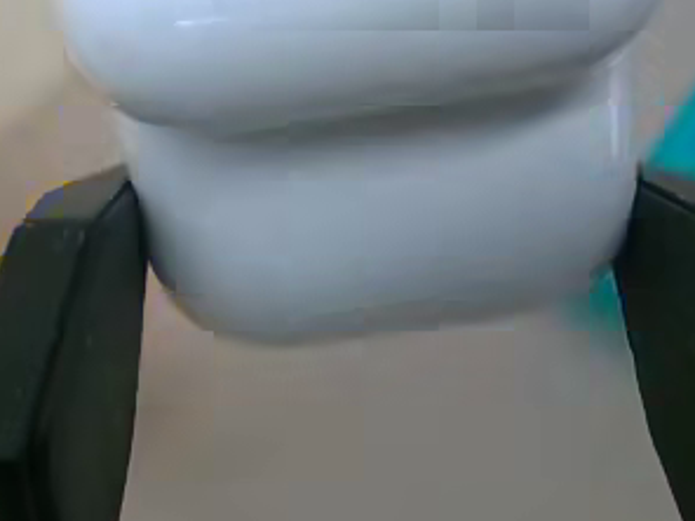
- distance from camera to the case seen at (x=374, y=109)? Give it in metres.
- 0.080 m.
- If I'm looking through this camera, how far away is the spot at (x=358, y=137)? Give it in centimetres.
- 8.4 cm.
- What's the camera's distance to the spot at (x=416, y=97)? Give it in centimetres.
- 7.7 cm.
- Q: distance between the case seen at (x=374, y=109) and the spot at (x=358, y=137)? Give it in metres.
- 0.004 m.
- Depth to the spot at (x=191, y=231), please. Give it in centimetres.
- 8.8 cm.
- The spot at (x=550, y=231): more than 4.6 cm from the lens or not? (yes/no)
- Yes.
